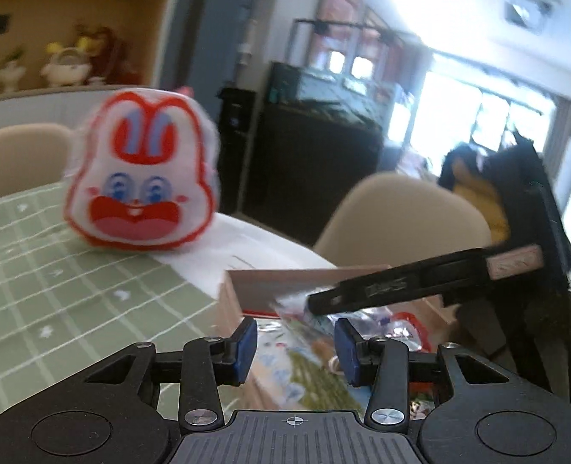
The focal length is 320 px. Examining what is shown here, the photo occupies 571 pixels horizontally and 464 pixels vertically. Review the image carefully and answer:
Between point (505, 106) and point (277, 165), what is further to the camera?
point (505, 106)

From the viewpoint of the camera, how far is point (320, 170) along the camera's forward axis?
2100 millimetres

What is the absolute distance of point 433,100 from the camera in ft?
12.435

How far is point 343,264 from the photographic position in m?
0.745

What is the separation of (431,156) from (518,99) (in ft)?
5.170

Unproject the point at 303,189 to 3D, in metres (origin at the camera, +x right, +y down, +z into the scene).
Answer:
(0.122, -0.297, 2.210)

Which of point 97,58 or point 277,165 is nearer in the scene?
point 97,58

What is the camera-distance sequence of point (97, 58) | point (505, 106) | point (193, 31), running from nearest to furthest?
point (97, 58) < point (193, 31) < point (505, 106)

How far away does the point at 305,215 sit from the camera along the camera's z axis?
224.3 centimetres

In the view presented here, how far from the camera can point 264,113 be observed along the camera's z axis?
7.286 ft

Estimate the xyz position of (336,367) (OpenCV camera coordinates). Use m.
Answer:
(0.034, 0.089, 0.195)

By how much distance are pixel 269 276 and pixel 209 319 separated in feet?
0.260

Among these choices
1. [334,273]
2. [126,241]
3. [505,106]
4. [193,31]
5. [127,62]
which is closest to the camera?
[334,273]

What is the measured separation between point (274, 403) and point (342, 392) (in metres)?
0.046

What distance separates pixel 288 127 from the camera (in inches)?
84.48

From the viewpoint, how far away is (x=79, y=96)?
96.4 cm

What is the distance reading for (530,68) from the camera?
8.664ft

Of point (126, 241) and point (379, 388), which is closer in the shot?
point (379, 388)

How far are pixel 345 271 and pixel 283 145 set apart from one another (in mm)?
1998

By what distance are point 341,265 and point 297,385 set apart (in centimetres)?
58.8

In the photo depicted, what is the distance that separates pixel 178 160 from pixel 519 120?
452.5 cm

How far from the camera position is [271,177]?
2346 millimetres

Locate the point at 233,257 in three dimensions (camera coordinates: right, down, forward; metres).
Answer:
(-0.068, 0.033, 0.412)
